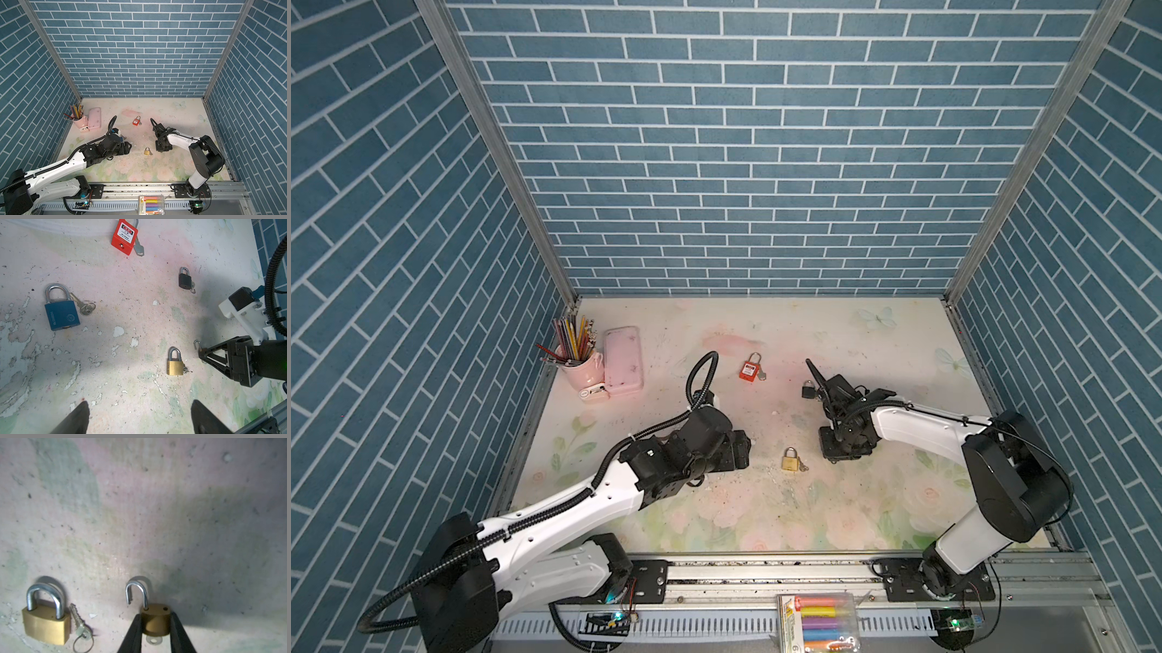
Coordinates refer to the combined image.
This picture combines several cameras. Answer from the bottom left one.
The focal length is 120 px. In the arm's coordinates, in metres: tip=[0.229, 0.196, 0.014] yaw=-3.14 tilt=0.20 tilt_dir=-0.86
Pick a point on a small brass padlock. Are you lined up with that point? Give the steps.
Small brass padlock: at (155, 623)
Going straight down, the gripper lands at: (152, 619)
Offset right in the image ≈ 0.003 m
Offset up in the image ≈ 0.005 m (measured parallel to the ground, though from here the point appears below the landing spot)
Image right, in the arm's axes = (cos(yaw), sin(yaw)) = (cos(-3.14), sin(-3.14)) = (-1.000, -0.002)
Image up, in the arm's axes = (-sin(yaw), cos(yaw)) = (0.002, -1.000)
Move = offset right × image right + offset up × image up = 0.003 × (-1.000, -0.002) + 0.005 × (0.002, -1.000) = (-0.003, -0.005) m
New position = tip + move = (0.229, 0.196) + (-0.003, -0.005) = (0.226, 0.191) m
Distance to move = √((-0.003)² + (-0.005)²) = 0.006 m
Lined up (within 0.02 m)? 0.006 < 0.02, so yes
